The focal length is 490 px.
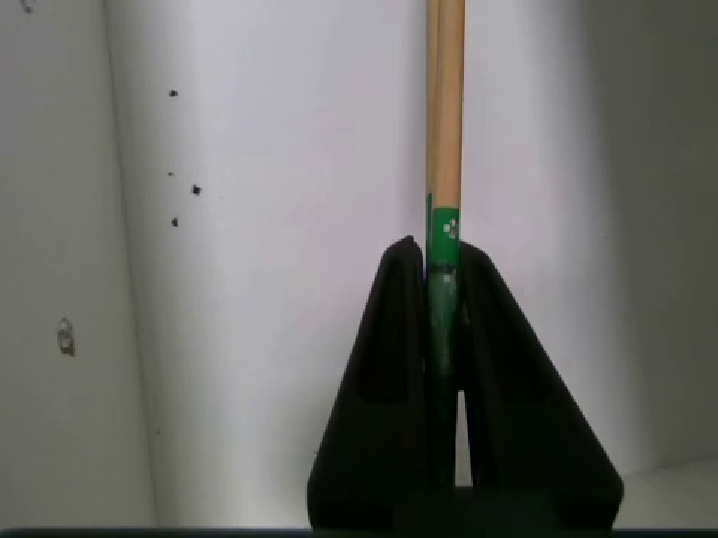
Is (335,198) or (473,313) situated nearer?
(473,313)

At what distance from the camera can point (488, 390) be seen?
80 mm

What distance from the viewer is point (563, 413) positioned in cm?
7.5

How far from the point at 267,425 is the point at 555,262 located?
142 millimetres

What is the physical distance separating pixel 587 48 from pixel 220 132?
0.173 meters

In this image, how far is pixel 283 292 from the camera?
0.669 feet

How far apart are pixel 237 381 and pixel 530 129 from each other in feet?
0.555

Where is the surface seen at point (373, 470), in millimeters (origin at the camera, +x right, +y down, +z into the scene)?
(2, 28, 68)

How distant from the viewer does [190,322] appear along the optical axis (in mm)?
207

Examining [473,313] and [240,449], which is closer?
[473,313]

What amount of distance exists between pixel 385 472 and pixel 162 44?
0.695 feet

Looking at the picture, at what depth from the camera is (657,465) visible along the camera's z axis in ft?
0.673

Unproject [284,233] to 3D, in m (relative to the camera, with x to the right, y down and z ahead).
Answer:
(-0.031, -0.014, 0.206)

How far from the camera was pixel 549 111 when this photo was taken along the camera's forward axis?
217 millimetres

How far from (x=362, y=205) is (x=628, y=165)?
12.7 centimetres

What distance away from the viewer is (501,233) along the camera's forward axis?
0.210 meters

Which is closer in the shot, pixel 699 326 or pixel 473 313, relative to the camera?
pixel 473 313

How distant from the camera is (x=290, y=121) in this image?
20.9cm

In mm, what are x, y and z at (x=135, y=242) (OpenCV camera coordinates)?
(-91, -10, 205)

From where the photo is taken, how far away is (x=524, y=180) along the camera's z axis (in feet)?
0.700

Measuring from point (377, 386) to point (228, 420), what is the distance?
0.136 meters
